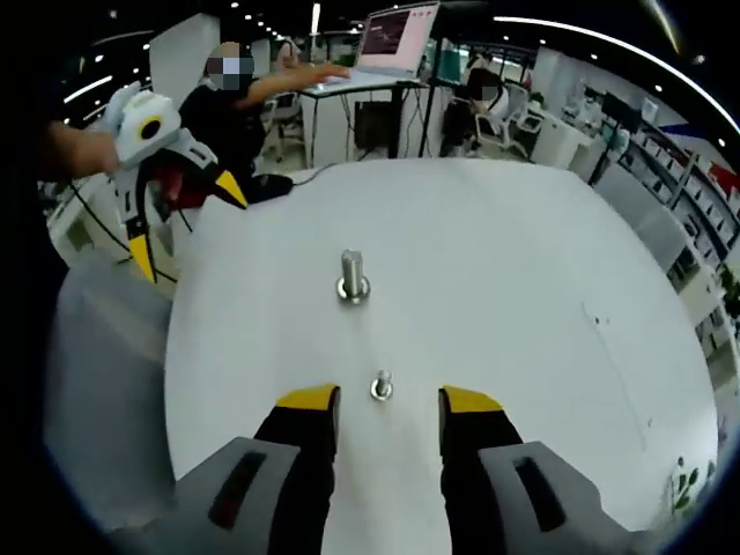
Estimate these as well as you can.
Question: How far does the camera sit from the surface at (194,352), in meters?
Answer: 0.22 meters

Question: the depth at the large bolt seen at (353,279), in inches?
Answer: 9 inches

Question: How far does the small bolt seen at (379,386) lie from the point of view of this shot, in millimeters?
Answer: 193 millimeters

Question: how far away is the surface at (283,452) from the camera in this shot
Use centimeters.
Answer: 6 centimeters

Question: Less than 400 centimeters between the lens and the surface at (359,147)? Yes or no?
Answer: yes

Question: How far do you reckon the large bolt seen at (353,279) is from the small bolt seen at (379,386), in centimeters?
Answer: 11 centimeters

